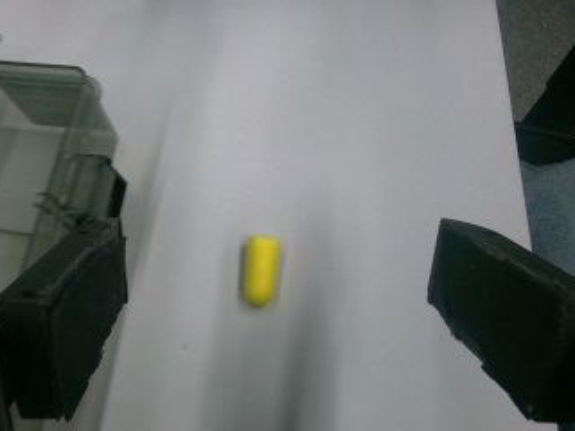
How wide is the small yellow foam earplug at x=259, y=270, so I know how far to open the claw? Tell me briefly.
That'd be about 11 mm.

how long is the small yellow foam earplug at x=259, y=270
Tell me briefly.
That's around 25 mm.

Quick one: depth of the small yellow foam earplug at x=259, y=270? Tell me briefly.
Looks like 137 mm.

